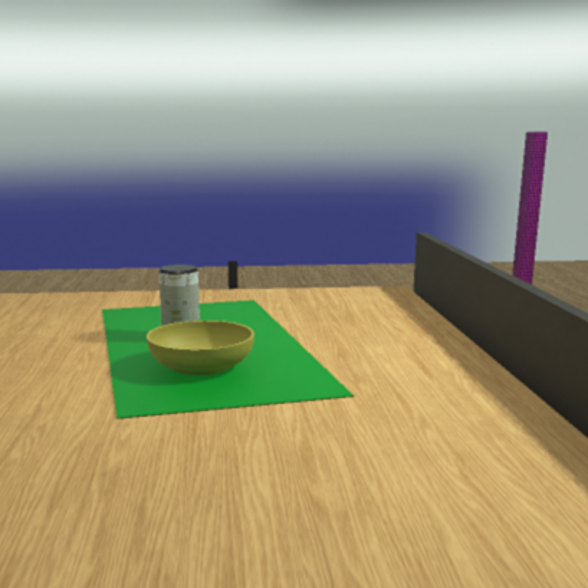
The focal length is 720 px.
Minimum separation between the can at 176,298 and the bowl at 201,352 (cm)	5.0 cm
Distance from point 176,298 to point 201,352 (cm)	21.3 cm
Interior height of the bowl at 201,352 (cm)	4.9 cm
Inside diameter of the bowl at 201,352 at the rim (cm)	15.4 cm
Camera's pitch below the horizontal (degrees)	13 deg
